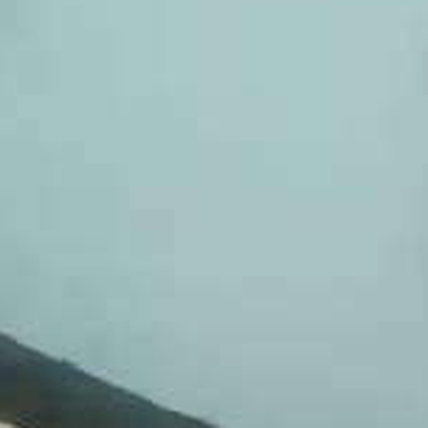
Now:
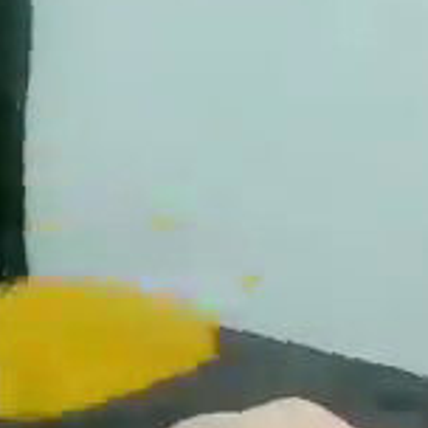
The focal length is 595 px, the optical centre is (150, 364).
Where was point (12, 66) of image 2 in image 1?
out of view
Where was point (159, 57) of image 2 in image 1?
out of view
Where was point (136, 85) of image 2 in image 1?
out of view
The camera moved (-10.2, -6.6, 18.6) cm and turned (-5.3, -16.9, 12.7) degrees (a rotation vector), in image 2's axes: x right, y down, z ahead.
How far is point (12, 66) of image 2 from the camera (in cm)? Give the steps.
Match in image 1: out of view, so can't triangulate
Depth by eye ≈ 76.4 cm
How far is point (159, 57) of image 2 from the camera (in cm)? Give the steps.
Match in image 1: out of view, so can't triangulate
Depth by eye ≈ 61.3 cm
